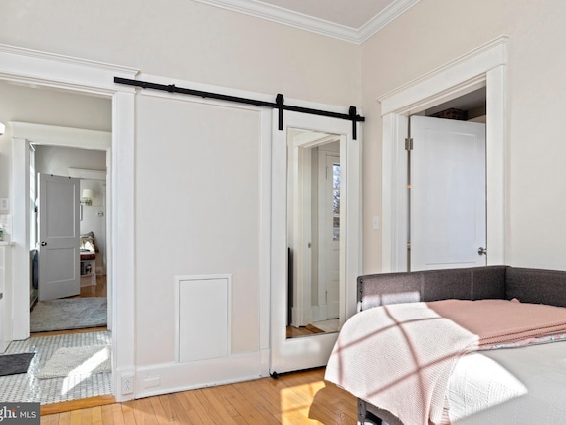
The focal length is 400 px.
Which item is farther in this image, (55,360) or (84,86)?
(55,360)

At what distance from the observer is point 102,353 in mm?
3594

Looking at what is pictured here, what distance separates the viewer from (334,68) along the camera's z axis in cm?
339

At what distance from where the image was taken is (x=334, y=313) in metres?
3.40

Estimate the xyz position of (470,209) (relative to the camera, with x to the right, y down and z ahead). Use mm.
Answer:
(1562, -25, 3279)

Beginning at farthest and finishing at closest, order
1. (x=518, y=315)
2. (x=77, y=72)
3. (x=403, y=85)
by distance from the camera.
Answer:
(x=403, y=85)
(x=77, y=72)
(x=518, y=315)

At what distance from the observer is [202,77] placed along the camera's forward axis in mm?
2895

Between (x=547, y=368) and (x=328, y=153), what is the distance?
98.2 inches

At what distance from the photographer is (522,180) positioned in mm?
2100

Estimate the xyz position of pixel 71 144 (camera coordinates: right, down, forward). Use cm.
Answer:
(-234, -75, 442)

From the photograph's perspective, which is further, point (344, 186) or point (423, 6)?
point (344, 186)

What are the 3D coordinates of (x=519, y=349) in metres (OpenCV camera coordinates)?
(0.76, 0.44, 1.26)

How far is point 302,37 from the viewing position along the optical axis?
10.7 feet

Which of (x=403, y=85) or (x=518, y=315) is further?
(x=403, y=85)

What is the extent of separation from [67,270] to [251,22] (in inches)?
207

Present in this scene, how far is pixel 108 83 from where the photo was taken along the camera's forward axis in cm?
259

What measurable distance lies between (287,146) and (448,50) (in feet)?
4.30

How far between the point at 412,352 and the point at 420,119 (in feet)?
7.38

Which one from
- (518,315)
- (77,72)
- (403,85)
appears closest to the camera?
(518,315)

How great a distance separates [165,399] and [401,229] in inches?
81.8

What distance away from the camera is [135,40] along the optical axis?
270cm

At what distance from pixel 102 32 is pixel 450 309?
2.64 m

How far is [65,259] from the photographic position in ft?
21.0
